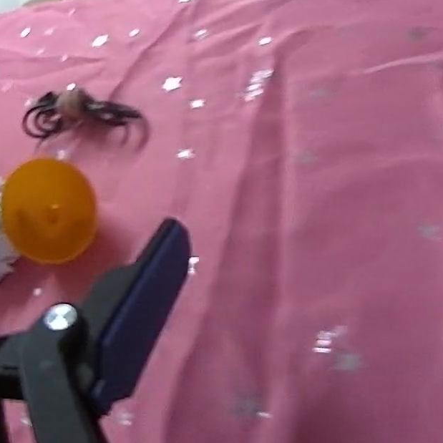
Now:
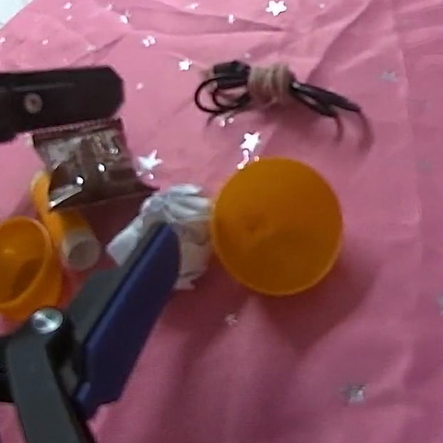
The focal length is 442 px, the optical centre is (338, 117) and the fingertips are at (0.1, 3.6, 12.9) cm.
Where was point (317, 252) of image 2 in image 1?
[80, 229]
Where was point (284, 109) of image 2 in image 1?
[88, 126]
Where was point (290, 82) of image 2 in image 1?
[86, 103]
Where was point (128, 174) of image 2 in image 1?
out of view
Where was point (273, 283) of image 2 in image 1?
[48, 254]
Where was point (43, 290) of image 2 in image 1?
out of view
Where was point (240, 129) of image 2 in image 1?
[57, 147]
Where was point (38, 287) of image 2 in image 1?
out of view
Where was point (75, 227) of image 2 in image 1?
out of view
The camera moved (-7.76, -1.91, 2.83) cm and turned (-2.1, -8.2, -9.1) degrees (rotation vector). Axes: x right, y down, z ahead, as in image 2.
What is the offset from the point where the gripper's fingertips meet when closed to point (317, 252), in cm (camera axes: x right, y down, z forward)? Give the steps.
Same point in image 1: (80, 229)
Lens distortion: too large to triangulate
Estimated depth ≈ 13.6 cm
Right of the camera ≈ -0.7 cm
Down from the camera ≈ 4.3 cm
Offset = (right, down, depth) - fingertips = (-0.7, 4.3, 13.6) - (0.1, 3.6, 12.9) = (-0.8, 0.7, 0.7) cm
Between the fingers? yes
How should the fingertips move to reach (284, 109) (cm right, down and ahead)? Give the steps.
Same point in image 1: (88, 126)
Lens distortion: too large to triangulate
Estimated depth ≈ 20.2 cm
Right of the camera = (x - centre x) * depth / focal length = (284 - 338) * 20.2 / 442 = -2.5 cm
Down from the camera = (y - centre y) * depth / focal length = (109 - 117) * 20.2 / 442 = -0.4 cm
Offset = (right, down, depth) - fingertips = (-2.5, -0.4, 20.2) - (0.1, 3.6, 12.9) = (-2.6, -4.0, 7.3) cm
Between the fingers? no
